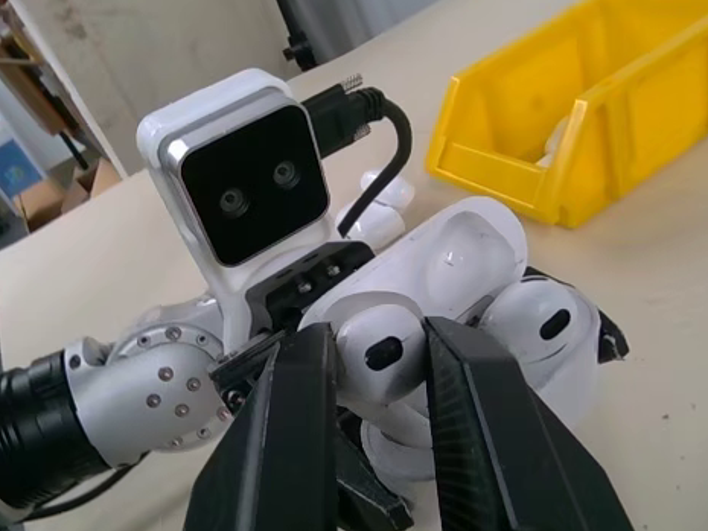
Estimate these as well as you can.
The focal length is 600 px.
Work out how far the spot at pixel (x=474, y=400) is from the camera's viewpoint. Give it in m. Format: JSON
Answer: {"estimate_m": 0.071}
Which is nearer in depth, the spot at pixel (x=175, y=484) or the spot at pixel (x=586, y=391)? Format: JSON
Answer: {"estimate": "spot at pixel (x=586, y=391)"}
the spot at pixel (x=675, y=174) or the spot at pixel (x=323, y=473) nearer to camera
Format: JSON
Answer: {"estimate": "spot at pixel (x=323, y=473)"}
how far away is the spot at pixel (x=649, y=76) from the camera in this shot
Give it in m. Format: JSON
Answer: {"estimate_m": 0.326}
Compute the depth of the spot at pixel (x=687, y=235) in camera coordinates. Give it in m. Format: JSON
Answer: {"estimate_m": 0.309}
